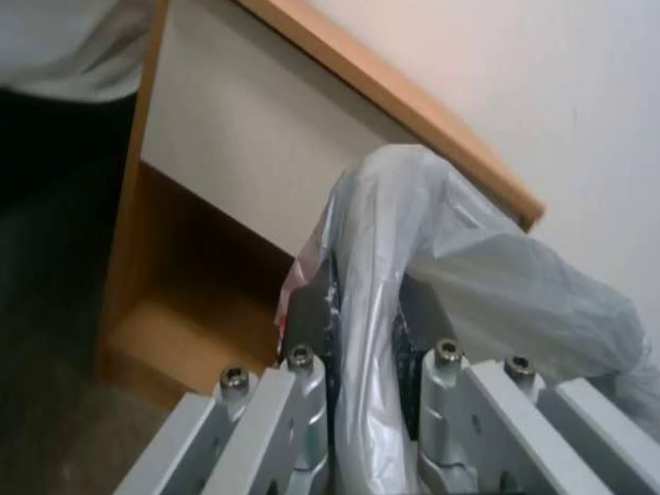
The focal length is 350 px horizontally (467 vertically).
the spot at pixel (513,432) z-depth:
66 millimeters.
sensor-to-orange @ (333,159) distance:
Can't see any orange.
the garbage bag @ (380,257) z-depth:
119 millimeters.
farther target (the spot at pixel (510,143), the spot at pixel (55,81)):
The spot at pixel (510,143).
